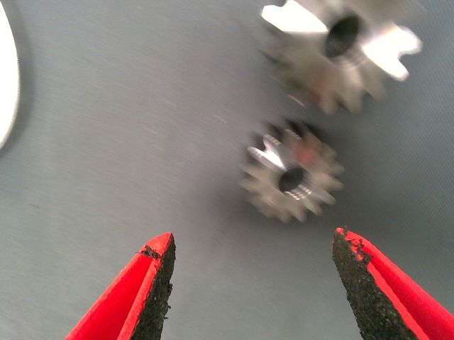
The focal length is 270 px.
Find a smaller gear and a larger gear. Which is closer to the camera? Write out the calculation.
Smaller gear: at (292, 171), depth ≈ 11.7 cm
Larger gear: at (336, 51), depth ≈ 9.6 cm
Depths: 9.6 < 11.7
Answer: larger gear
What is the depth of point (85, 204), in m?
0.148
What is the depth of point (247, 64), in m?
0.117
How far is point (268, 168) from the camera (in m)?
0.111
